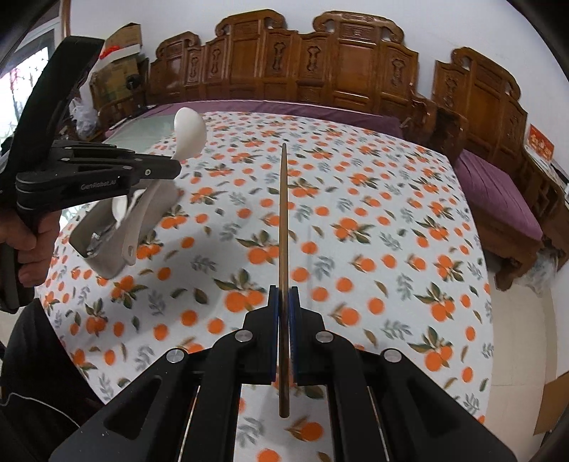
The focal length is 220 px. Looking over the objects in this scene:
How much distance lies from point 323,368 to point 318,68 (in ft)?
4.53

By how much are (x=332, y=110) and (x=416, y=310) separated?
1.09m

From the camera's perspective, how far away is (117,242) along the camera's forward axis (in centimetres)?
24.7

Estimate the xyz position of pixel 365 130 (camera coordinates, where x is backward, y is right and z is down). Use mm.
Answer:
(-561, 246, -327)

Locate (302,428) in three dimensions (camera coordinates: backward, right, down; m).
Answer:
(-0.148, 0.018, 0.176)

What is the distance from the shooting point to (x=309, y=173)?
1.303 ft

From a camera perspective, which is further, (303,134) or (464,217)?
(303,134)

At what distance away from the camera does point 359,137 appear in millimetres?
523

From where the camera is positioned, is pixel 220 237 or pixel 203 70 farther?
pixel 203 70

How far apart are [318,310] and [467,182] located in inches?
30.53

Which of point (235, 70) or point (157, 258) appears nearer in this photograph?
point (157, 258)

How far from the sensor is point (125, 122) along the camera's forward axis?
1.19 meters

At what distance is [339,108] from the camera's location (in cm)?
104.7

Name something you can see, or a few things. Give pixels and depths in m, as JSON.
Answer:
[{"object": "brown wooden chopstick", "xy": [283, 220], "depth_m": 0.151}]

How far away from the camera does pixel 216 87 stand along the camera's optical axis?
123.4cm

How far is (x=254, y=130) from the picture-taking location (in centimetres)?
54.2

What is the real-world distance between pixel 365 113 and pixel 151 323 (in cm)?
125.6

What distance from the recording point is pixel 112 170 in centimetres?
9.8
